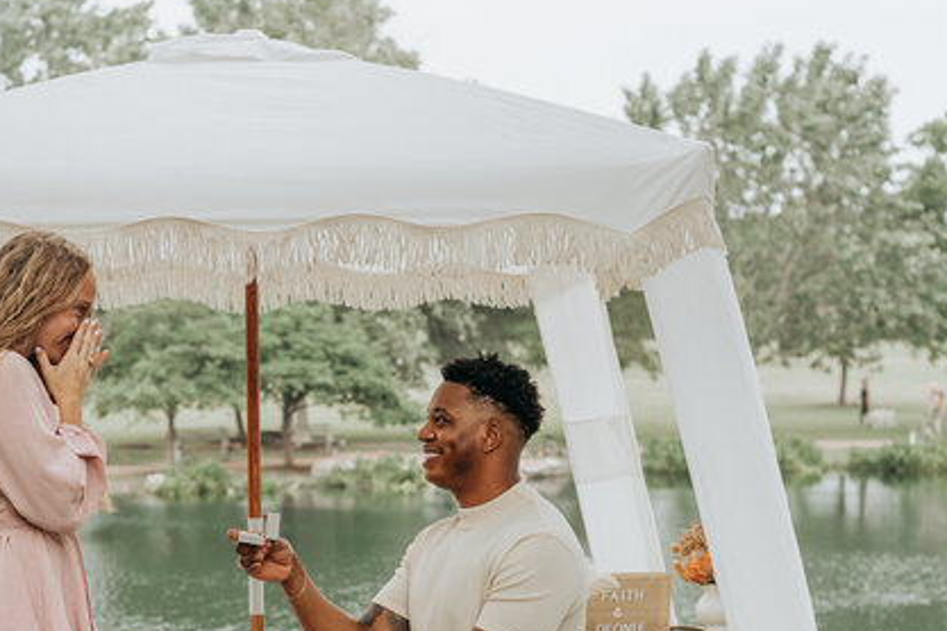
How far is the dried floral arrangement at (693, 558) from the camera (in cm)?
547.7
